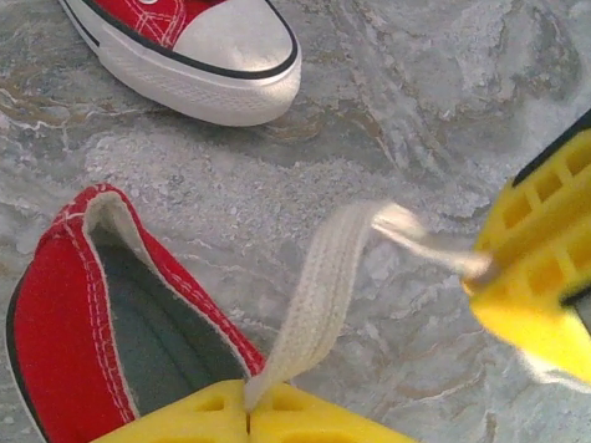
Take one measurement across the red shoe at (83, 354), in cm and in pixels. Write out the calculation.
Real span ≈ 6.4 cm
Endpoints: (25, 404), (185, 269)
Span in pixels = sqrt((185 - 25)^2 + (404 - 269)^2) = 209 px
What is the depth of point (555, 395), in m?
0.243
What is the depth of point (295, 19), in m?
0.300
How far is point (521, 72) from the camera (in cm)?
35.6
